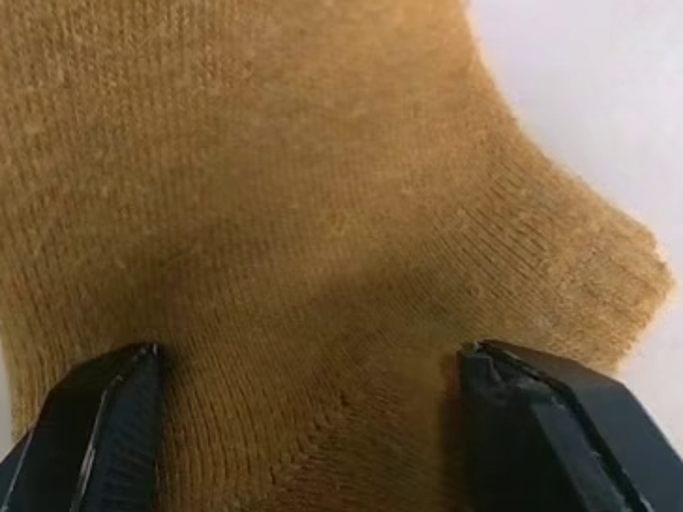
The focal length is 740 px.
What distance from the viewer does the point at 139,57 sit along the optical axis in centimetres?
8.6

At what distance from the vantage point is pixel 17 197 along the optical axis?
8.5 centimetres

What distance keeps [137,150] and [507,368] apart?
51 mm

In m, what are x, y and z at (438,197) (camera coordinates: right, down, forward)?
(0.014, -0.009, 0.114)

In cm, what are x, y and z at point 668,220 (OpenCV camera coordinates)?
(5.2, -0.6, 12.7)

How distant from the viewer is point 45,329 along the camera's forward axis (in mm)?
90

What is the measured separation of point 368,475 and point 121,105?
0.055 m

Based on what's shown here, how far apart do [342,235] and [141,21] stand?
0.130 ft

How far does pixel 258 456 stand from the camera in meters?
0.091

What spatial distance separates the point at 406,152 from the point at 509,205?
18 mm

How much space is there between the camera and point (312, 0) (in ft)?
0.329

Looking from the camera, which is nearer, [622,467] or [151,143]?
[622,467]

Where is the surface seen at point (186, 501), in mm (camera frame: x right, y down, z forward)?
(-19, 30, 87)

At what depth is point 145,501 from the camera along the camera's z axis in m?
0.081

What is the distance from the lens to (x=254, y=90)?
0.320 ft

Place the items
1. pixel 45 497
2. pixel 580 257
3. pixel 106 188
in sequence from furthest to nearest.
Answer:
1. pixel 580 257
2. pixel 106 188
3. pixel 45 497

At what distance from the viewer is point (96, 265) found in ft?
0.296

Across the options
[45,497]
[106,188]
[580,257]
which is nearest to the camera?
[45,497]

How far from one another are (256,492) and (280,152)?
0.045 metres

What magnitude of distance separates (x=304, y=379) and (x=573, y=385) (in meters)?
0.034

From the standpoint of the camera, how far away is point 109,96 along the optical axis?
86 millimetres

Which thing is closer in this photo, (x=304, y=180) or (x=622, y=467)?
(x=622, y=467)

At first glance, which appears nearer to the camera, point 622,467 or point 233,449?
point 622,467
